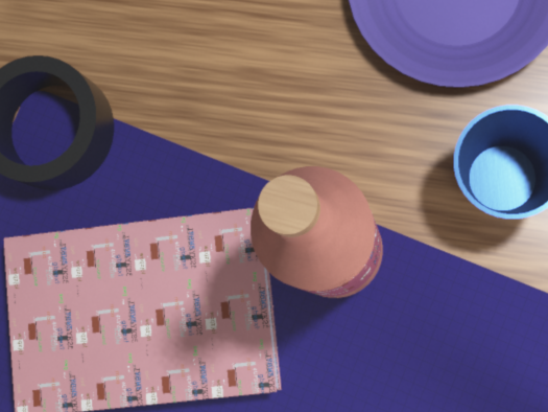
distance camera to the book near (139,315) ... 79 cm
pixel (351,131) distance from viewpoint ... 81 cm
distance between the book near (139,315) and the bottle near (316,232) ... 29 cm
pixel (180,271) distance from viewpoint ... 79 cm
lens-to-cup near (511,161) distance ... 79 cm
which nearer the bottle near (316,232) or pixel (53,26) ... the bottle near (316,232)
lens-to-pixel (48,387) distance ... 79 cm
Euclidean distance pixel (32,333) to pixel (180,271) ... 13 cm
